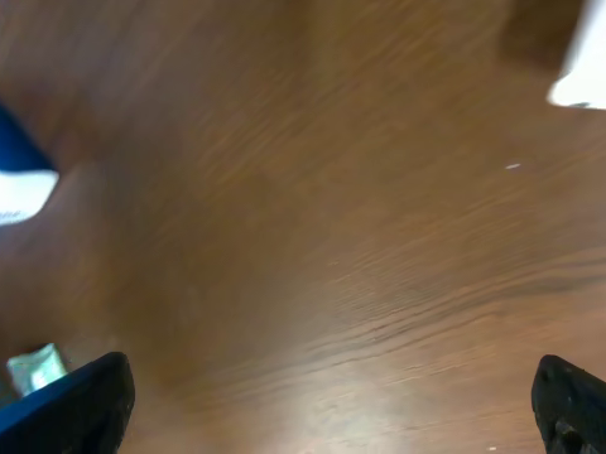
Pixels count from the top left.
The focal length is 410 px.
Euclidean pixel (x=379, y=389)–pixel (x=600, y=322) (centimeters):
16.6
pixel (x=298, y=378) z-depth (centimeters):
36.4
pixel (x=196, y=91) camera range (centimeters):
30.6
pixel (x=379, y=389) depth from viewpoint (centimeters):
32.4
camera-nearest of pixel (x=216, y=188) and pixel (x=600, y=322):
pixel (x=600, y=322)
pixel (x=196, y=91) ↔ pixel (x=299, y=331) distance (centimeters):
20.5
